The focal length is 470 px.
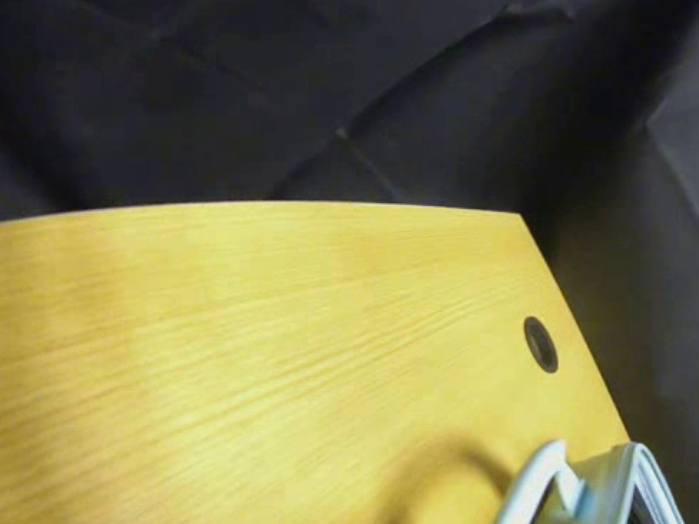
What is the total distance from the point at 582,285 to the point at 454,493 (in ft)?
1.116

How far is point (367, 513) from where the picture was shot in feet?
0.421

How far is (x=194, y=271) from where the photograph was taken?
0.141 m

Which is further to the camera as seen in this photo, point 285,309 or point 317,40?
point 317,40

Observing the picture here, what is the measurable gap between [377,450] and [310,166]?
0.517m

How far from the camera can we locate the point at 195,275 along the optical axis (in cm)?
14.1

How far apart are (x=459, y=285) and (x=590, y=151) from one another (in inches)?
10.73

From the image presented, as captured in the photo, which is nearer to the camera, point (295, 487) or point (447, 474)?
point (295, 487)

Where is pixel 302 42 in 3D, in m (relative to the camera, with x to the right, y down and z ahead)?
(-0.064, -0.249, 0.405)

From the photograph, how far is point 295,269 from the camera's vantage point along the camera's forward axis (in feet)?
0.571

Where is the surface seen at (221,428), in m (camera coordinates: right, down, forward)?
(-0.038, 0.049, 0.116)

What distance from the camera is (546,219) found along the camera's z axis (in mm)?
446

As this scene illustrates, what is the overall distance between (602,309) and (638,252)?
79 mm

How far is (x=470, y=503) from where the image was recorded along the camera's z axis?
6.41 inches

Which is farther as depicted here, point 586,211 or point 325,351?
point 586,211

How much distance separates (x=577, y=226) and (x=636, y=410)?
0.235 m

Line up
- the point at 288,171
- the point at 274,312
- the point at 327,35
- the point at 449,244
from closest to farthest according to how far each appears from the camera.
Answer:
1. the point at 274,312
2. the point at 449,244
3. the point at 327,35
4. the point at 288,171

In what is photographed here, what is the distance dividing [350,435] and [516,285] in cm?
24.1

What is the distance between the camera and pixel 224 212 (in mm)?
163

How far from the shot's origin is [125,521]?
8.2 centimetres

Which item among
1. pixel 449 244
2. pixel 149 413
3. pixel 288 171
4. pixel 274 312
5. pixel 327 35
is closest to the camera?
pixel 149 413

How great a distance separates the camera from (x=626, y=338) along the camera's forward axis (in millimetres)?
391

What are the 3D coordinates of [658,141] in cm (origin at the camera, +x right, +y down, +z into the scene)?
(28.6, -15.7, 36.4)
